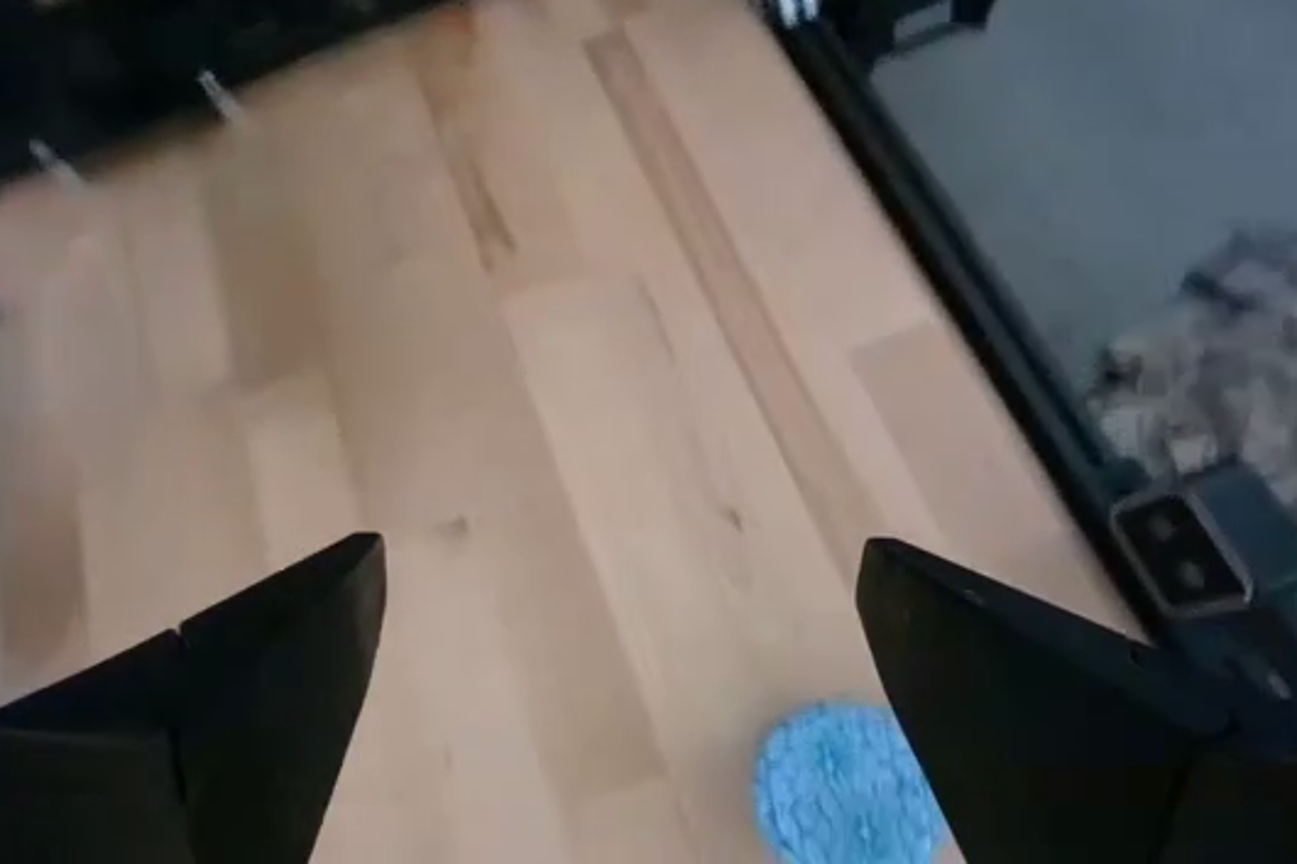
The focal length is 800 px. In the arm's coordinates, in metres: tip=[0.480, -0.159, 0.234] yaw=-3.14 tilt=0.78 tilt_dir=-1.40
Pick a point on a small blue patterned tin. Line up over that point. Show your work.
Small blue patterned tin: pixel (847, 784)
Going straight down, the gripper lands at: (669, 711)
Error right in the picture ≈ 0.059 m
Error up in the picture ≈ -0.027 m
Picture right, in the arm's axes = (cos(yaw), sin(yaw)) = (cos(-3.14), sin(-3.14)) = (-1.000, -0.002)
Picture up, in the arm's axes = (-sin(yaw), cos(yaw)) = (0.002, -1.000)
Move = error right * picture right + error up * picture up = 0.059 * (-1.000, -0.002) + (-0.027) * (0.002, -1.000) = (-0.059, 0.027) m
Target = tip + move = (0.480, -0.159) + (-0.059, 0.027) = (0.421, -0.132) m
Distance to move = sqrt((-0.059)^2 + 0.027^2) = 0.065 m
Lined up already (within 0.02 m)? 0.065 >= 0.02, so no
